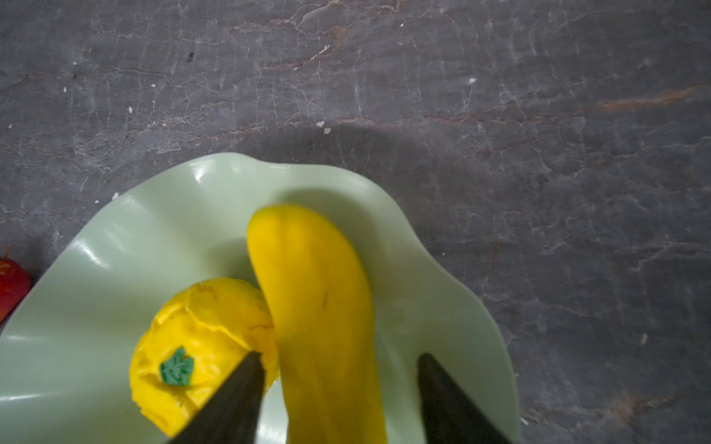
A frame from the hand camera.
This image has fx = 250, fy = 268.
If someone looks at a mirrored copy of this photo, which side, right or left, should they search for the pale green fruit bowl located at (164, 239)?
A: right
B: left
A: right
The pale green fruit bowl located at (164, 239) lands on which side, left or right, if the image is flipped side-to-side?
A: right
B: left
A: right
Does a leftward nudge carry the bumpy round yellow fruit located at (213, 322) away from the centre or toward the centre of the image?
A: away from the centre
B: toward the centre
A: away from the centre
To slide the bumpy round yellow fruit located at (213, 322) away from the centre of the photo, which side of it should you push on, left or right?
A: right
B: left
A: right
